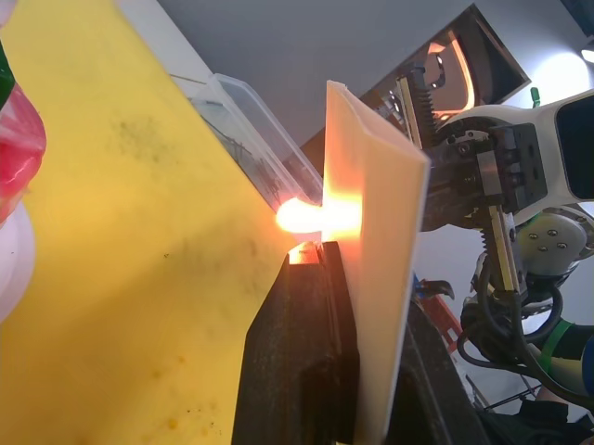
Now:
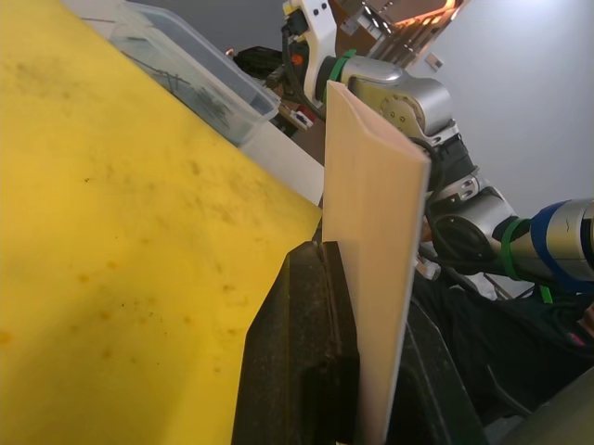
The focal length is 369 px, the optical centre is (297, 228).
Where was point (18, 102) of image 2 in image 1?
[117, 162]
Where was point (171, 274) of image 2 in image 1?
[230, 375]
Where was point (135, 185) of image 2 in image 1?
[205, 265]
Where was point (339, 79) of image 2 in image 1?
hidden
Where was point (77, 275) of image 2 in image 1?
[151, 370]
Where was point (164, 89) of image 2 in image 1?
[231, 157]
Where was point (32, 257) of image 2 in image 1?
[115, 344]
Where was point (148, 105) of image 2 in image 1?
[218, 173]
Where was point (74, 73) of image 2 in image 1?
[163, 134]
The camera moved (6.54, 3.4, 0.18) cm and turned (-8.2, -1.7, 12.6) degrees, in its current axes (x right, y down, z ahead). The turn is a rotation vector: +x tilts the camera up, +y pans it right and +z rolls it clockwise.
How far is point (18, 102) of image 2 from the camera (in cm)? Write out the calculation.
Same point in image 1: (117, 162)
Lens distortion: small
Corrected for the turn = (117, 162) rotated by (8.2, 1.7, -12.6) degrees = (109, 149)
Parallax in x = 109 - 18 = 91 px
Pixels from centre = 109 - 297 = -188 px
Depth = (focal length * move right - pixels from centre * move ahead) / parallax = (369 * 6.54 - (-188) * 0.18) / 91 = (2413.26 - (-33.84)) / 91 = 2447.1 / 91 = 26.9 cm
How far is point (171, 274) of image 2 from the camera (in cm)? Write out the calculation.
Same point in image 1: (230, 375)
Lens distortion: small
Corrected for the turn = (230, 375) rotated by (8.2, 1.7, -12.6) degrees = (270, 326)
Parallax in x = 270 - 171 = 99 px
Pixels from centre = 270 - 297 = -27 px
Depth = (focal length * move right - pixels from centre * move ahead) / parallax = (369 * 6.54 - (-27) * 0.18) / 99 = (2413.26 - (-4.86)) / 99 = 2418.12 / 99 = 24.4 cm
